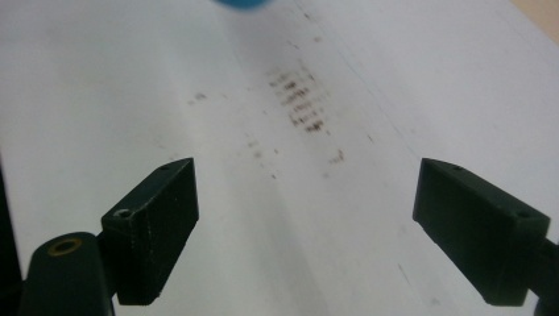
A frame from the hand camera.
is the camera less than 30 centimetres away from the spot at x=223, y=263 Yes.
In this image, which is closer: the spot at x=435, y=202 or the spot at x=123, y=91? The spot at x=435, y=202.
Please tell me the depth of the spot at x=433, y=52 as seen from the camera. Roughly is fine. 28 centimetres.
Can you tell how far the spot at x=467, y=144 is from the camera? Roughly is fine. 24 centimetres.
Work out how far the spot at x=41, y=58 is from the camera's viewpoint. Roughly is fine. 26 centimetres.
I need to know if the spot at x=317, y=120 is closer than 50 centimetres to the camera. Yes.
